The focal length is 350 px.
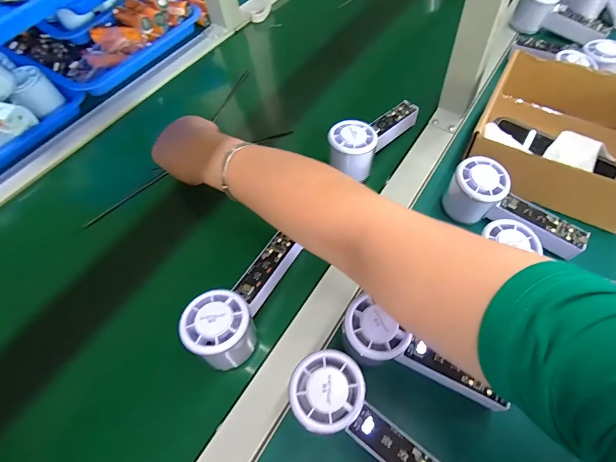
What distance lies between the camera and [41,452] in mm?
411

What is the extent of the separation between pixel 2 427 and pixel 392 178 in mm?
497

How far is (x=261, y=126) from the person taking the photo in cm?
79.3

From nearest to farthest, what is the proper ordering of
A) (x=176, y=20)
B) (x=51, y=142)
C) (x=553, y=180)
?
1. (x=553, y=180)
2. (x=51, y=142)
3. (x=176, y=20)

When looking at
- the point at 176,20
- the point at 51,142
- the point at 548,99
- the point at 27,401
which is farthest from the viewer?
the point at 176,20

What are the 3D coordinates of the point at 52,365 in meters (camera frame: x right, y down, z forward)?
(-0.288, 0.153, 0.437)

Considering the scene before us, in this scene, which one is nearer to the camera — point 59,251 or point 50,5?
point 50,5

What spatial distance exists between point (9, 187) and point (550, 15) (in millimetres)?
867

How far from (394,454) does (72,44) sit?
75.8cm

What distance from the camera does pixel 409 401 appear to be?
1.049ft

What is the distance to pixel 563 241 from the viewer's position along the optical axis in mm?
345

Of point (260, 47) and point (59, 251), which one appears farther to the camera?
point (260, 47)

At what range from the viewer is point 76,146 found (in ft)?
1.915

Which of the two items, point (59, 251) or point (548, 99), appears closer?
point (548, 99)

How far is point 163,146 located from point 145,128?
277 mm

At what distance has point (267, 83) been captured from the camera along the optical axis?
2.447 feet

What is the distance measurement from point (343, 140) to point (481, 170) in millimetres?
158

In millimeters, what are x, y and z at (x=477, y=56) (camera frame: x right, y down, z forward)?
(208, -213, 413)

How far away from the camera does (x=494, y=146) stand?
1.253 ft

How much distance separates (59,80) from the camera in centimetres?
56.5

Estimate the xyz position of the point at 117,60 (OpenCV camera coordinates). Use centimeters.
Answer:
(-30.7, -27.8, 61.4)

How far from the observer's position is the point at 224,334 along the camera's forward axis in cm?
31.1

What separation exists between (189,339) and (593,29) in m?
0.750
